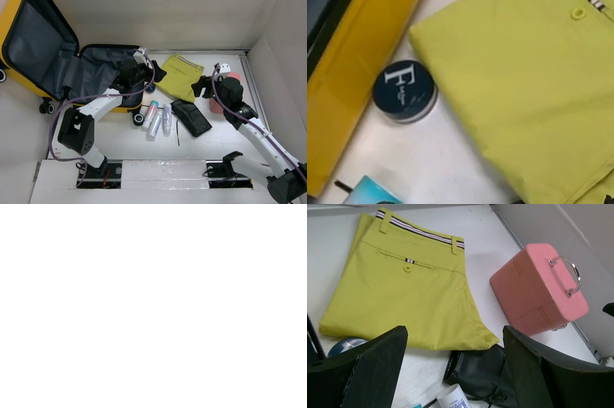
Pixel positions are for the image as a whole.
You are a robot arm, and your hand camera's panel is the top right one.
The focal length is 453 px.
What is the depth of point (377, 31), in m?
0.459
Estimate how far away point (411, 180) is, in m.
0.444
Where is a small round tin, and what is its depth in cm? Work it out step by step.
Pixel: (403, 89)
Opposite edges: (382, 70), (429, 112)
Size in pixels = sqrt((429 - 382)^2 + (112 - 70)^2) = 63 px
Actual size: about 6.7 cm
Depth = focal length * actual size / size in pixels = 453 * 6.7 / 63 = 48.2 cm
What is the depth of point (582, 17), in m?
0.437
